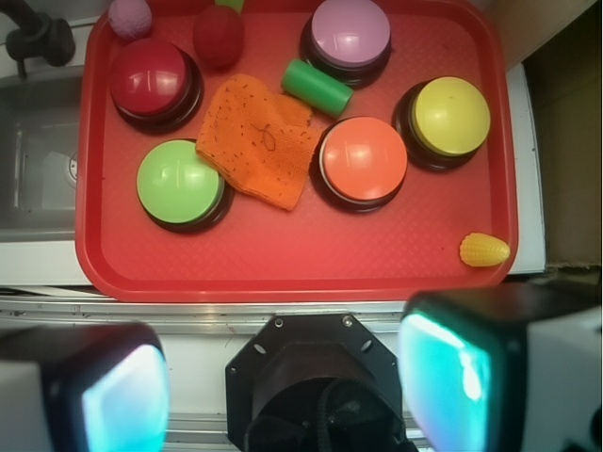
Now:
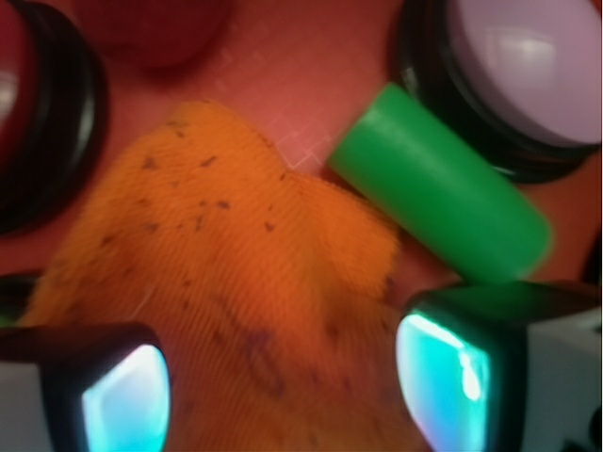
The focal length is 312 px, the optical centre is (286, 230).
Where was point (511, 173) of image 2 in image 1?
[357, 86]
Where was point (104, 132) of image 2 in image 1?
[203, 91]
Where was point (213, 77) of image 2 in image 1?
[242, 68]
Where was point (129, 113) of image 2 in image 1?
[212, 84]
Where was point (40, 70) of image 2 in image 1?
[187, 65]
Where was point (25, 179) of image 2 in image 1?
[182, 104]
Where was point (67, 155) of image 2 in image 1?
[194, 97]
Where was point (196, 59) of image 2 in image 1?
[235, 62]
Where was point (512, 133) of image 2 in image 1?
[347, 68]
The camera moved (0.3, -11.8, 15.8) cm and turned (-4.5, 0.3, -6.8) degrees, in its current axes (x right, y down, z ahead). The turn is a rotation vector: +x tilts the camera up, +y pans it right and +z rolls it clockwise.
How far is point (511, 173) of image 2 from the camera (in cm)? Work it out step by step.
In image 1: (357, 86)
Lens distortion: too large to triangulate
Depth by eye ≈ 9.6 cm
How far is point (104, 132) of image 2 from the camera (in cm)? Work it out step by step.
In image 1: (203, 91)
Lens distortion: too large to triangulate
Depth by eye ≈ 10.1 cm
